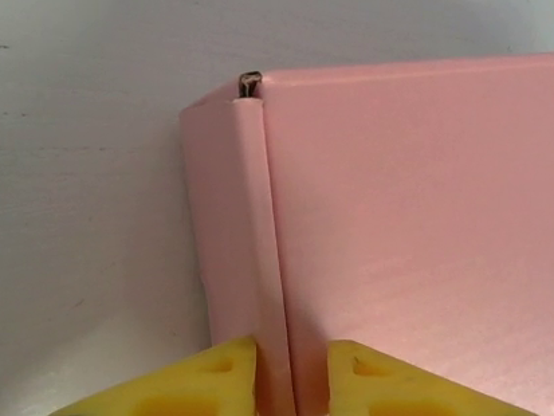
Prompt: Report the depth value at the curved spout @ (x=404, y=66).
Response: Curved spout not found

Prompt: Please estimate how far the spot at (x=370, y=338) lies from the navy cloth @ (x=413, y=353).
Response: Navy cloth not visible

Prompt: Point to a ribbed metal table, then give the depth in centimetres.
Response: Not found

